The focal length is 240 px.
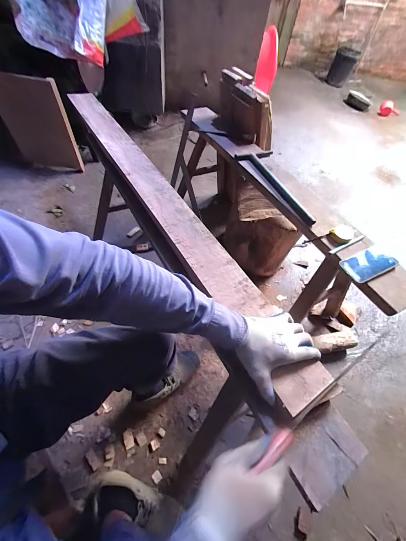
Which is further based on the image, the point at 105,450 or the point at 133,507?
the point at 105,450

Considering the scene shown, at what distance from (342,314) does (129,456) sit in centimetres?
97.4

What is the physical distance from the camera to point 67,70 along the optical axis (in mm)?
1185

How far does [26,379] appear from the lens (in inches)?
16.21

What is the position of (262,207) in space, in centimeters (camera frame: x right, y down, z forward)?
(25.9, -27.7, 105.7)

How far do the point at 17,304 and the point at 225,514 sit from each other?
0.327m

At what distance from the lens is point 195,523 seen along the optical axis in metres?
0.269

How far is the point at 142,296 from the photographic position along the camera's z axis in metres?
0.350

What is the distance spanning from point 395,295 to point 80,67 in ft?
5.723

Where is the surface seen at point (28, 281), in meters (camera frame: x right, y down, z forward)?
(-0.186, 0.011, 0.259)

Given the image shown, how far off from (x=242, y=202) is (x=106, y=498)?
3.323 feet

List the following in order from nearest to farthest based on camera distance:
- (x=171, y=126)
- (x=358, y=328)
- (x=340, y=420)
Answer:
(x=340, y=420) < (x=358, y=328) < (x=171, y=126)

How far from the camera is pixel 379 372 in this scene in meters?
0.990

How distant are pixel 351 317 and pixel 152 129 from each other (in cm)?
196.5

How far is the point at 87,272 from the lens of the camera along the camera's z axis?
12.13 inches

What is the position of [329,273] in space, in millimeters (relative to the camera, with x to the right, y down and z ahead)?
(378, 6, 735)

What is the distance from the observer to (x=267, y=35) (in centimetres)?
190.9

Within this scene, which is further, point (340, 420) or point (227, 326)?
point (340, 420)

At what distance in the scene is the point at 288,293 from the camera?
1.188m

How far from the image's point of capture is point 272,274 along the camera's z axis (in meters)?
1.194

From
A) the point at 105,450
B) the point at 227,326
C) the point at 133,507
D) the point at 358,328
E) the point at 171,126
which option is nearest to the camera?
the point at 227,326

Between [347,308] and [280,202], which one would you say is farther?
[347,308]

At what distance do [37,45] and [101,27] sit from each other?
1.048 ft
